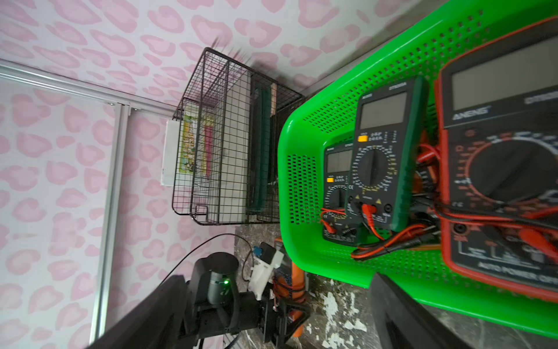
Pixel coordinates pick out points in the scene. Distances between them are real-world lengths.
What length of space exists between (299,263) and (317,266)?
0.04 meters

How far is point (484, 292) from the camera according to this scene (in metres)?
0.16

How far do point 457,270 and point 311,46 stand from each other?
386 mm

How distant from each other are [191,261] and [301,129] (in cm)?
62.0

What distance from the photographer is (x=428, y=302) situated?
0.19m

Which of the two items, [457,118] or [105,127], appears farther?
[105,127]

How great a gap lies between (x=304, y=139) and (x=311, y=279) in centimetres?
28.6

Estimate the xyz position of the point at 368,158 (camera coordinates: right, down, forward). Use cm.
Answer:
(12.1, -2.0, 25.7)

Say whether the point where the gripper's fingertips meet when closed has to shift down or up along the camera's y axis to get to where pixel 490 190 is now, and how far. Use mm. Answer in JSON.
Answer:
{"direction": "up", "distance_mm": 40}

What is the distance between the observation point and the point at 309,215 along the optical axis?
1.298ft

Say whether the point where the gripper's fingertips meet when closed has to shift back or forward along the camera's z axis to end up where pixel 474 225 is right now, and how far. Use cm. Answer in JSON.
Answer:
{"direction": "forward", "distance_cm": 6.3}

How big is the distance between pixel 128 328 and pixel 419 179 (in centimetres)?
29.2

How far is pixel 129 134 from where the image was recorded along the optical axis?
62.3 cm

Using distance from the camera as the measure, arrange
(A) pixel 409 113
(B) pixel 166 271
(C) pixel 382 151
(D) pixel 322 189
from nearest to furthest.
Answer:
(A) pixel 409 113
(C) pixel 382 151
(D) pixel 322 189
(B) pixel 166 271

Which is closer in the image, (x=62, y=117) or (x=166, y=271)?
(x=62, y=117)

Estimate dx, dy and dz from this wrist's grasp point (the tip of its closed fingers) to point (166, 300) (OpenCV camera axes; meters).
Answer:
(-0.046, -0.003, -0.015)

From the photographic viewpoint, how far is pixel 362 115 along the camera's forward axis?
0.28 meters

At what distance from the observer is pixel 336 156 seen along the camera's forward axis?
1.187 ft

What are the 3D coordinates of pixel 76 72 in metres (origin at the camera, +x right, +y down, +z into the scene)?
(-0.518, -0.247, 0.503)

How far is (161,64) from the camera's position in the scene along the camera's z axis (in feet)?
1.52

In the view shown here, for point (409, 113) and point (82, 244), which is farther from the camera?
point (82, 244)

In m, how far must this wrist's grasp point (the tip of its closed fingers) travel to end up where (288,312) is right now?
0.33

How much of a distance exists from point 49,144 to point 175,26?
19.32 inches

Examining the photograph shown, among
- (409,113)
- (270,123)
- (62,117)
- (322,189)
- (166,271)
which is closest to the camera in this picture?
(409,113)

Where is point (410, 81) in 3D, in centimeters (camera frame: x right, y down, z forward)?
(15.2, -10.0, 22.2)

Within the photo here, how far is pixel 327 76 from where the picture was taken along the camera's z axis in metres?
0.46

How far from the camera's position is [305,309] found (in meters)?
0.38
